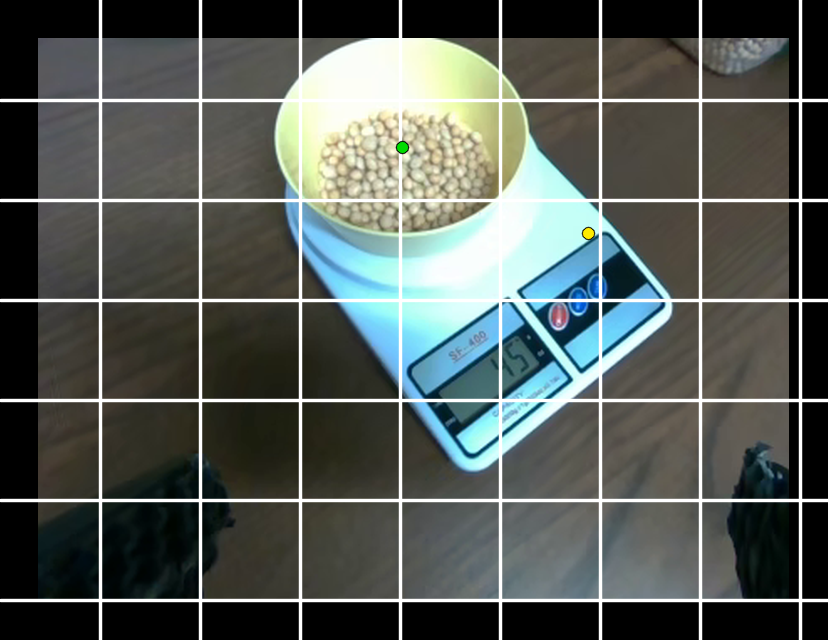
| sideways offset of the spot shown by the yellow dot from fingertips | 6 cm to the right |
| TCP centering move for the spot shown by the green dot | 4 cm to the left, then 2 cm up |
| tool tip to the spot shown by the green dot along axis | 23 cm |
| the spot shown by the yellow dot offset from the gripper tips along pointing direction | 23 cm |
